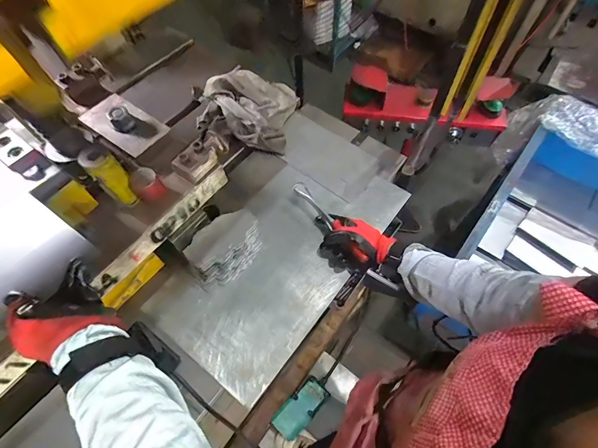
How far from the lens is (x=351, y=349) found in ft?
4.493

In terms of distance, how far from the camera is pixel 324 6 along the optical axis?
6.144 feet

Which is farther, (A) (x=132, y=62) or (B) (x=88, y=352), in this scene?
(A) (x=132, y=62)

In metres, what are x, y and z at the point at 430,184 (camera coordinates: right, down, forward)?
(0.667, -0.198, 1.657)

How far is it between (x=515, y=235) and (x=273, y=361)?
1262mm

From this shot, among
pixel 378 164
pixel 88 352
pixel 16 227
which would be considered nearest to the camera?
pixel 88 352

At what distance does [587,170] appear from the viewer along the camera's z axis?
4.254 ft

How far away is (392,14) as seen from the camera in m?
2.423

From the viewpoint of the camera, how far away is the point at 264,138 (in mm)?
753

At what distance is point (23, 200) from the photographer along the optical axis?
0.469 metres

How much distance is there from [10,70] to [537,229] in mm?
1658

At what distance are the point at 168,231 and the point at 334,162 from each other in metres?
0.368

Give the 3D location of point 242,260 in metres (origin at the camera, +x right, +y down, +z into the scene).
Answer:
(-0.101, 0.066, 0.628)

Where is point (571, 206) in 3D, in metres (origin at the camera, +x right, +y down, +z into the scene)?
(1.176, -0.078, 1.375)

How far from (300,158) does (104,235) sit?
1.347ft

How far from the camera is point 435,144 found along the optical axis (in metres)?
1.362

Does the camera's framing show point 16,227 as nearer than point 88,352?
No

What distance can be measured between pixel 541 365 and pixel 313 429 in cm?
116.3

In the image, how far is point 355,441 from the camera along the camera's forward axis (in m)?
0.483

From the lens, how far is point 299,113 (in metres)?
0.808

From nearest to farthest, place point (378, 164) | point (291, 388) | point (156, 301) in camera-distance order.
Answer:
point (156, 301), point (378, 164), point (291, 388)

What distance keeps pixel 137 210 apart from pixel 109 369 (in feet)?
0.970

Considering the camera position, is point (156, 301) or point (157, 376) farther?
point (156, 301)
